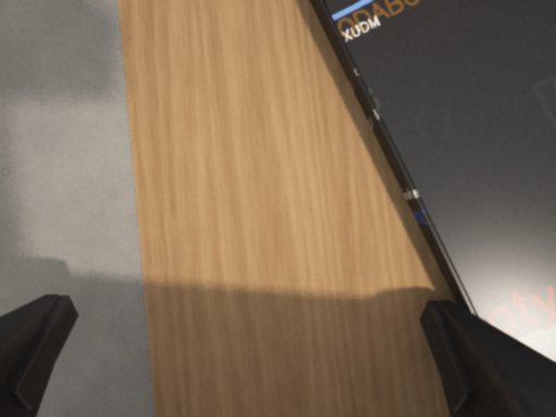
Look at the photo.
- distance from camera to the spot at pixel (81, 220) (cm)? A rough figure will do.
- The spot at pixel (81, 220) lies at roughly 13 centimetres from the camera.
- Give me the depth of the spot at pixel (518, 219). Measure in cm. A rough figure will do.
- The estimated depth of the spot at pixel (518, 219) from the camera is 10 centimetres.
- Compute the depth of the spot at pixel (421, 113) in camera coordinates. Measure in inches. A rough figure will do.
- The depth of the spot at pixel (421, 113) is 4 inches.
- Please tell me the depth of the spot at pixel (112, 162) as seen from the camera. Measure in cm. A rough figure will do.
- The camera is separated from the spot at pixel (112, 162) by 13 centimetres.
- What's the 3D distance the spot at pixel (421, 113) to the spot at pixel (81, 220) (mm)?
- The spot at pixel (421, 113) and the spot at pixel (81, 220) are 119 millimetres apart.
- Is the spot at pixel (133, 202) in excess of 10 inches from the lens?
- No.
